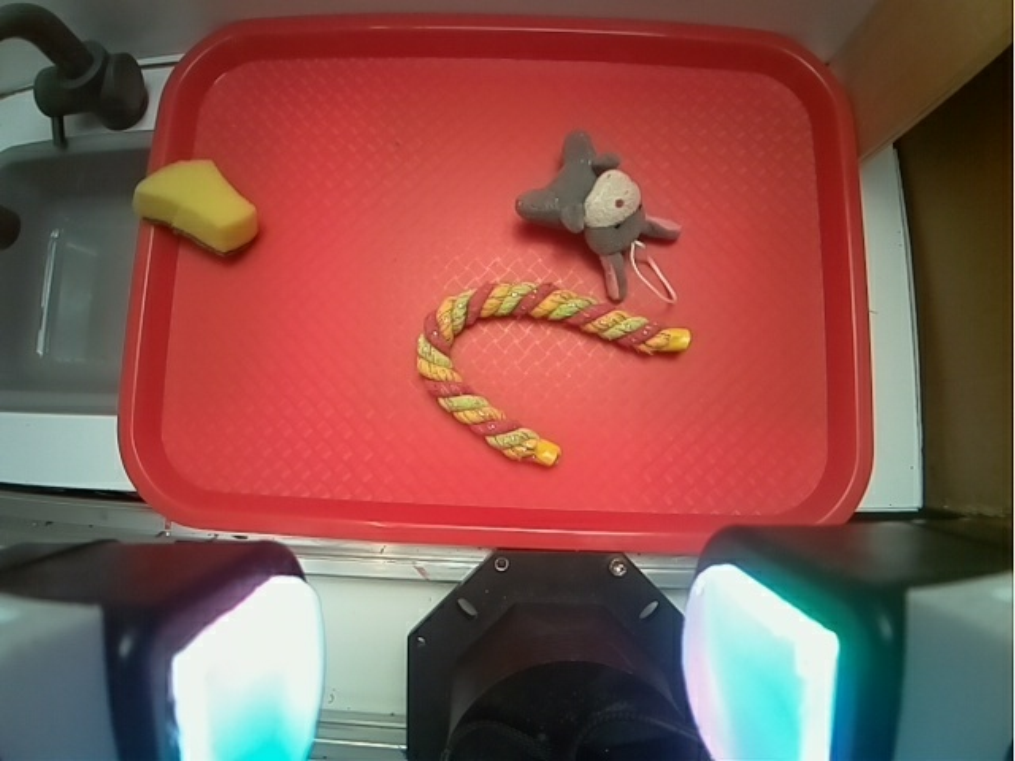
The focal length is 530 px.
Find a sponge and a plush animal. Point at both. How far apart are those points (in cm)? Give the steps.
Sponge: pixel (199, 208), depth ≈ 30.9 cm
Plush animal: pixel (595, 205), depth ≈ 30.5 cm
Offset across the image ≈ 23.9 cm
Depth offset = 30.9 − 30.5 = 0.4 cm
Straight-line distance = √(offset across the image² + depth offset²) = √(23.9² + 0.4²) = 23.9 cm
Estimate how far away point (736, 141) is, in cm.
33.1
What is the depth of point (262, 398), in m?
0.322
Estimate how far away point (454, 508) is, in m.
0.312
